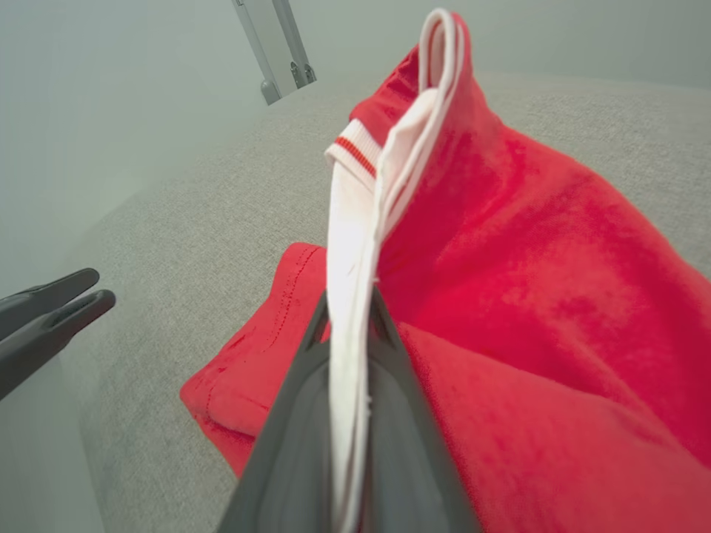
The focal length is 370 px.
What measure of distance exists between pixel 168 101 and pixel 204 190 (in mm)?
606

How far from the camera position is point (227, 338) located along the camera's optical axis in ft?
0.73

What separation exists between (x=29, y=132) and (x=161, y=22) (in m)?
0.37

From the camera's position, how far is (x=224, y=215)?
1.036ft

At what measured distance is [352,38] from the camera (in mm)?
886

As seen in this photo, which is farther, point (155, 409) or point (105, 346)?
point (105, 346)

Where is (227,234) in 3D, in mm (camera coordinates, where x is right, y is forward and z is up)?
(-105, 295, 26)

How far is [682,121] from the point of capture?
0.24 metres

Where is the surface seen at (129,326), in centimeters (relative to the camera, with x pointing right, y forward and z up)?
(-16.9, 26.4, -4.5)

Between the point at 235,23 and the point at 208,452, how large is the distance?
1.02 meters

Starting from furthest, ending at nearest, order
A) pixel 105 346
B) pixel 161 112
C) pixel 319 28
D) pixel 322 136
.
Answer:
pixel 319 28 → pixel 161 112 → pixel 322 136 → pixel 105 346

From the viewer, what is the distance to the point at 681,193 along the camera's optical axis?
197 mm

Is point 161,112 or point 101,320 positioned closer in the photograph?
point 101,320

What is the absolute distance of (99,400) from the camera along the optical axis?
23.3 centimetres

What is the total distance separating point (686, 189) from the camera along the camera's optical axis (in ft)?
0.65

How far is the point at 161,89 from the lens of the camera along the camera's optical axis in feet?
2.60

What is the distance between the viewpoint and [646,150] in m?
0.23

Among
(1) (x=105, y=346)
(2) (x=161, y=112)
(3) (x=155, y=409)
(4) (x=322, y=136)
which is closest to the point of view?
(3) (x=155, y=409)

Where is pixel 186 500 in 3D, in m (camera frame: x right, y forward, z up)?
(-0.081, 0.170, -0.113)

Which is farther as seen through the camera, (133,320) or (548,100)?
(548,100)

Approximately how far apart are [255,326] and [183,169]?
0.32 metres

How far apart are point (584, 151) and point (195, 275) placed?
0.28 meters

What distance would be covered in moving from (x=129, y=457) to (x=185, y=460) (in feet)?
0.15
